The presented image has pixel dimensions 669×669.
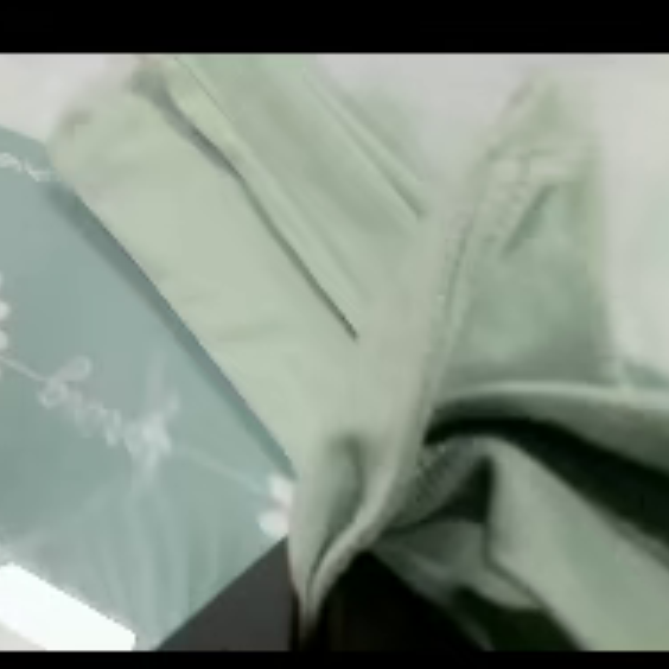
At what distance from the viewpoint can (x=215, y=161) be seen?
1.488 ft

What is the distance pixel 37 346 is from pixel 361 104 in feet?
0.768

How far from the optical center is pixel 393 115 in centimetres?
43.5

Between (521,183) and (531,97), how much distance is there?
4.3 cm

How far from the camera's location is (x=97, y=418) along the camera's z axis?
0.464m

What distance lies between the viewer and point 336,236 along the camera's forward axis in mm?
426

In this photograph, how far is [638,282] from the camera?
0.390 m

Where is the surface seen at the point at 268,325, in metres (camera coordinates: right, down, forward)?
(-0.034, -0.005, 0.426)

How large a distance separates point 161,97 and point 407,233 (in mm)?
165

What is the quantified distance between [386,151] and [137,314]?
0.163m

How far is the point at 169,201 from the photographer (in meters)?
0.455

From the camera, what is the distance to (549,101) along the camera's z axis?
0.407 metres

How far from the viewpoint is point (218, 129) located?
44.7 centimetres

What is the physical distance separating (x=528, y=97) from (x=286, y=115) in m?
0.122

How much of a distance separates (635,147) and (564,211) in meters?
0.042

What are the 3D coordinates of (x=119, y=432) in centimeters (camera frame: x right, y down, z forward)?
(-12.2, 5.6, 45.7)

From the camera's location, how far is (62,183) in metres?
0.481

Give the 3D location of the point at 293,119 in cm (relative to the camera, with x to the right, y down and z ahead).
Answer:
(-2.2, -11.2, 43.6)
